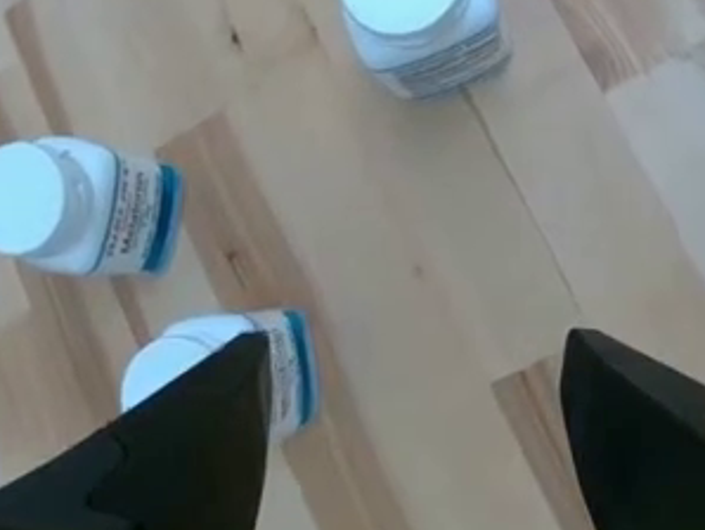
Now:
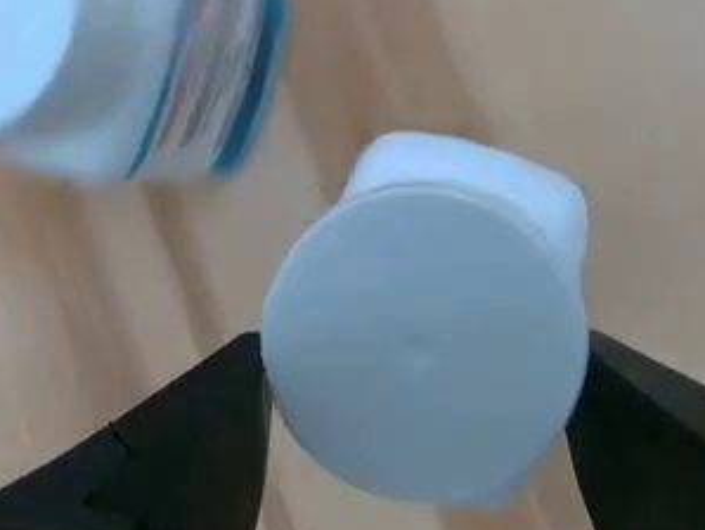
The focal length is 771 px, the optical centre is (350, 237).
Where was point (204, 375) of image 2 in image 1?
on the gripper
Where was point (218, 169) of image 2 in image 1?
[148, 269]
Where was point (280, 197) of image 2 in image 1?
[185, 283]
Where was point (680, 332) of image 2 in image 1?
[391, 331]
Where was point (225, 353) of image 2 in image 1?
on the gripper
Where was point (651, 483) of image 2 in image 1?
on the gripper
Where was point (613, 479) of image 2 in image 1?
on the gripper
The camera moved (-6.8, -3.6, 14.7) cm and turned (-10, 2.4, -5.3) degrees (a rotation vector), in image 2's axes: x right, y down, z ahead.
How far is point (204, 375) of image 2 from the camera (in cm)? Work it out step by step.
Same point in image 1: it moves with the camera, so can't triangulate
Estimated depth ~ 8.8 cm
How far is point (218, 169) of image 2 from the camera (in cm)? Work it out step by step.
Same point in image 1: (148, 269)
Lens distortion: small
Without the rotation = (148, 269) rotated by (10, -2.4, 5.3) degrees = (115, 113)
Parallax in x = 115 - 218 = -103 px
Pixels from centre = 115 - 350 = -235 px
Depth = (focal length * move right - pixels from centre * move ahead) / parallax = (771 * (-6.8) - (-235) * 14.7) / (-103) = (-5242.8 - (-3454.5)) / (-103) = -1788.3 / (-103) = 17.4 cm
